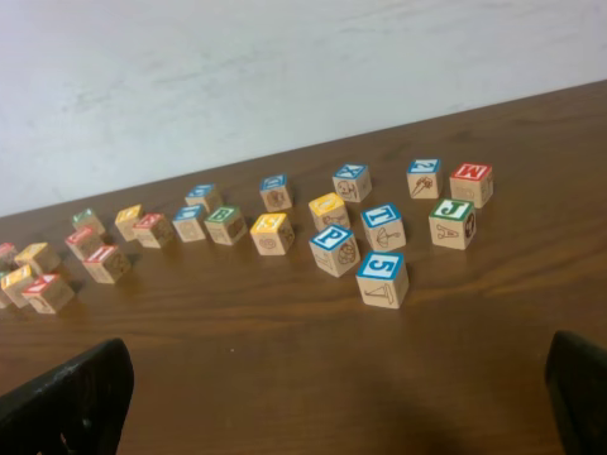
How about the block at x=381, y=273, does it exceed 1.6 cm across? Answer in JSON.
Answer:
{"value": true}
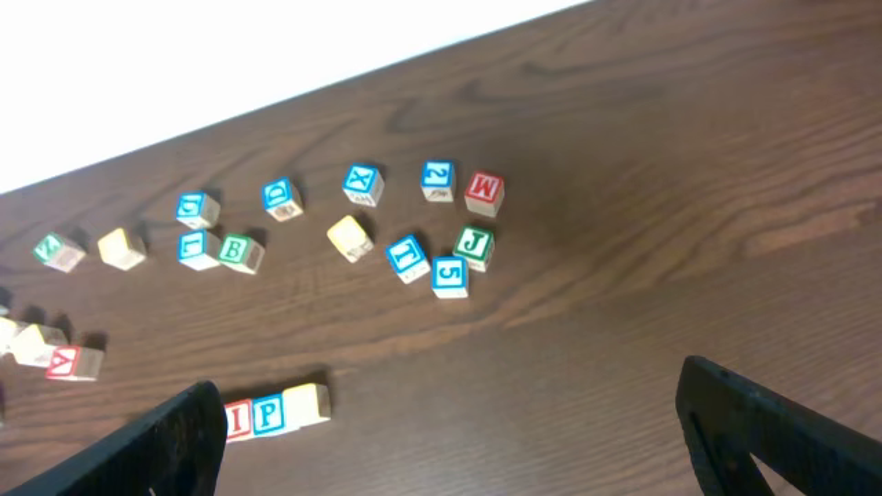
How about the blue-framed cube at x=283, y=205, does it exceed 5.5 cm across? Answer in JSON.
Answer:
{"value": false}
